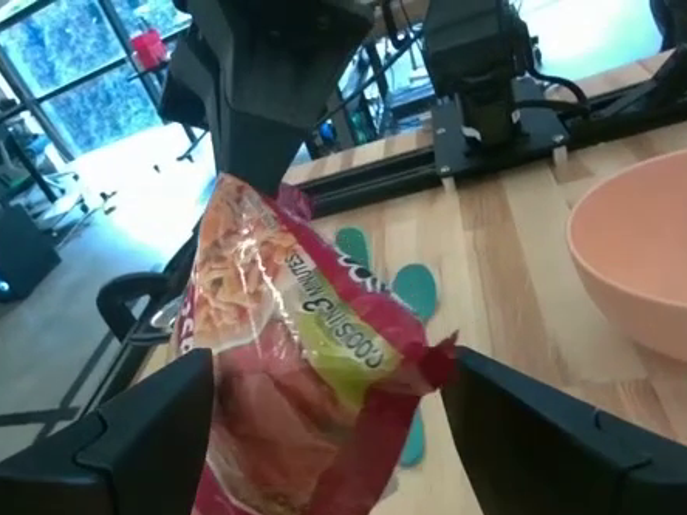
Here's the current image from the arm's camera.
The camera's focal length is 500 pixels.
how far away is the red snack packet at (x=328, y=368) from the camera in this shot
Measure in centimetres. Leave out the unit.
9
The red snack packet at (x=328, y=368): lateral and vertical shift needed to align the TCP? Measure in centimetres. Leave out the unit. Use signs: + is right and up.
(0, 1)
